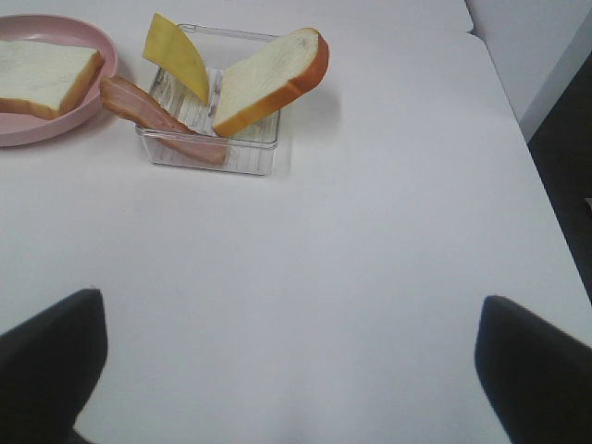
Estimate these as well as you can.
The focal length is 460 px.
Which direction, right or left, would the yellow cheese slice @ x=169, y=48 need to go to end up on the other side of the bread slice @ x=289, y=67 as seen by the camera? Right
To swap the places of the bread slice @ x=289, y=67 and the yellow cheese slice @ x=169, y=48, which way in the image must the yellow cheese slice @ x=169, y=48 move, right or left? Right
